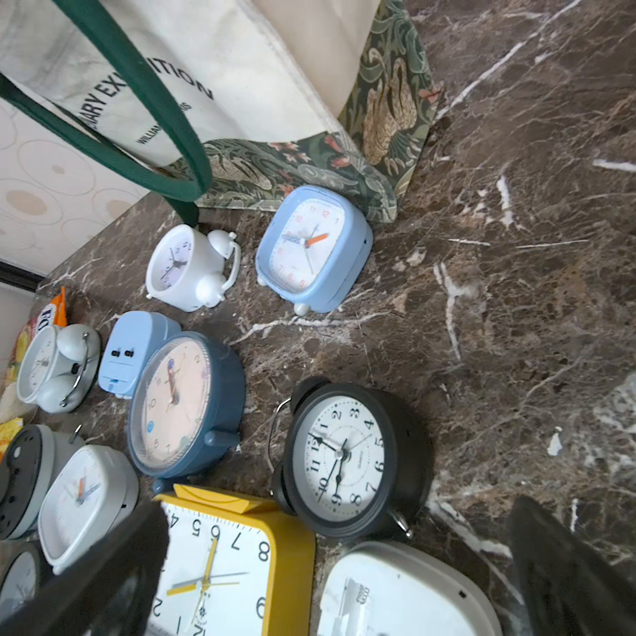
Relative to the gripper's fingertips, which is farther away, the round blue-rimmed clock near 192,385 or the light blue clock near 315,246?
round blue-rimmed clock
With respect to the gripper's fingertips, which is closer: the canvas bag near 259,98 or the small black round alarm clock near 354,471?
small black round alarm clock
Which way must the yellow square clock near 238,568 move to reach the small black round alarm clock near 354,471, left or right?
right
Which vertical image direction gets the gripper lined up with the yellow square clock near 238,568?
down
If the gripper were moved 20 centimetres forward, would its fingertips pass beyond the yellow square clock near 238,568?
yep
